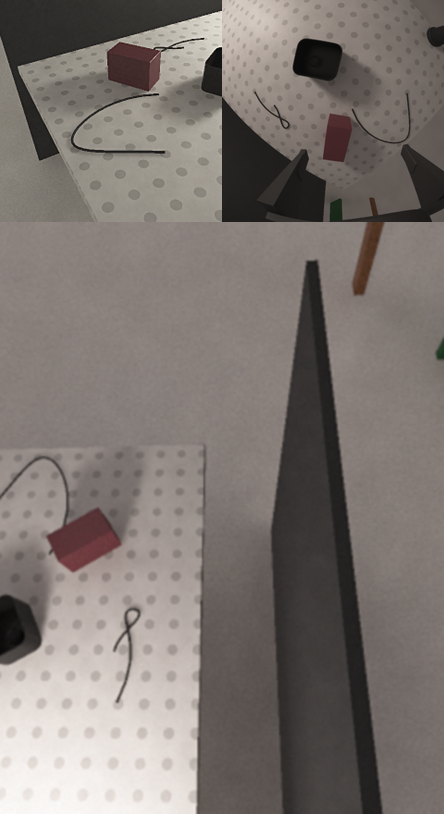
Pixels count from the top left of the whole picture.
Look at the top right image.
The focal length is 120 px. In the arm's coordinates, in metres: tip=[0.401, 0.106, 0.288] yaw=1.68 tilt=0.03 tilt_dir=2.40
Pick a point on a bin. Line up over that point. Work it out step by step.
Bin: pixel (325, 55)
Spot straight below the gripper: (344, 90)
Gap right in the picture: about -0.062 m
Gap up in the picture: about 0.125 m
Picture right, in the arm's axes = (cos(yaw), sin(yaw)) = (cos(1.68), sin(1.68)) = (-0.109, 0.994)
Picture up, in the arm's axes = (-sin(yaw), cos(yaw)) = (-0.994, -0.109)
Move = gap right * picture right + gap up * picture up = -0.062 * (-0.109, 0.994) + 0.125 * (-0.994, -0.109) = (-0.117, -0.075) m
Goal = tip + move = (0.401, 0.106) + (-0.117, -0.075) = (0.284, 0.031) m
Length of the move = sqrt((-0.117)^2 + (-0.075)^2) = 0.139 m
Lined up before the move (within 0.02 m)? 0.139 >= 0.02, so no
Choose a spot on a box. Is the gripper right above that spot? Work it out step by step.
Box: pixel (337, 138)
Spot straight below the gripper: (344, 90)
Gap right in the picture: about -0.028 m
Gap up in the picture: about -0.131 m
Picture right, in the arm's axes = (cos(yaw), sin(yaw)) = (cos(1.68), sin(1.68)) = (-0.109, 0.994)
Picture up, in the arm's axes = (-sin(yaw), cos(yaw)) = (-0.994, -0.109)
Move = gap right * picture right + gap up * picture up = -0.028 * (-0.109, 0.994) + (-0.131) * (-0.994, -0.109) = (0.133, -0.014) m
Goal = tip + move = (0.401, 0.106) + (0.133, -0.014) = (0.534, 0.092) m
Length of the move = sqrt(0.133^2 + (-0.014)^2) = 0.134 m
Lined up (within 0.02 m)? 0.134 >= 0.02, so no
